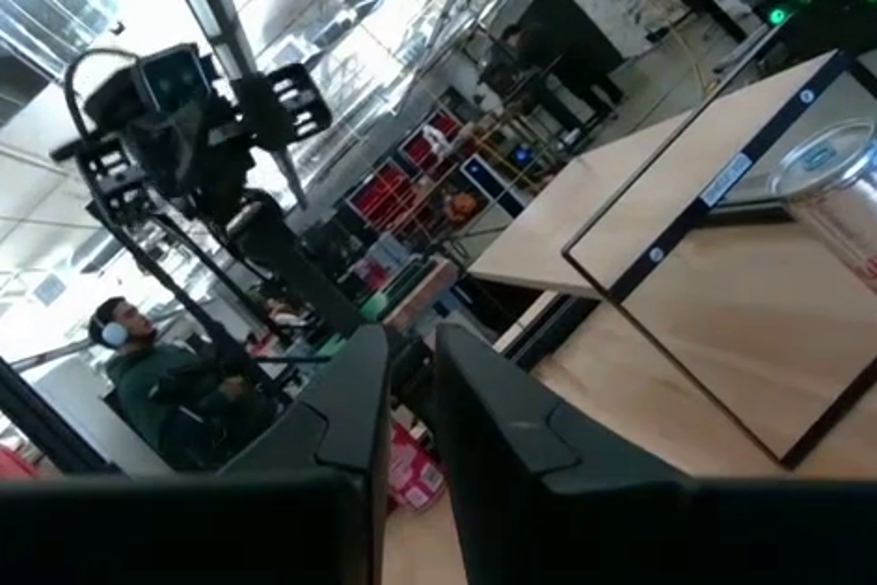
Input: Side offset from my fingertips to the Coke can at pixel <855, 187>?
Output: 21.6 cm to the right
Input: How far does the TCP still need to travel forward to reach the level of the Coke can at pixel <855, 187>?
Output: 17.2 cm
